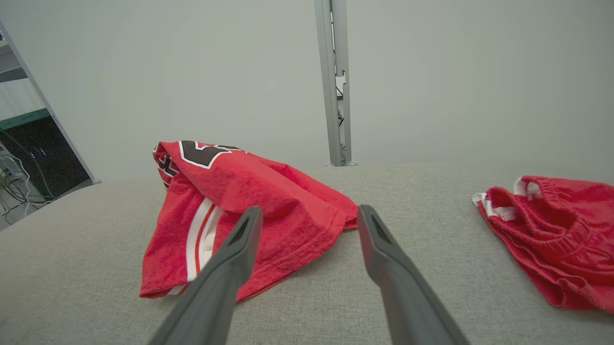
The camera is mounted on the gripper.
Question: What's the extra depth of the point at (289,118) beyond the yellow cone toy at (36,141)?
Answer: No yellow cone toy in view, so I can't say.

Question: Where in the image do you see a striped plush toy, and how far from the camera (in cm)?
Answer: This image doesn't seem to have a striped plush toy in it.

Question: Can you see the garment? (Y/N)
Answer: Y

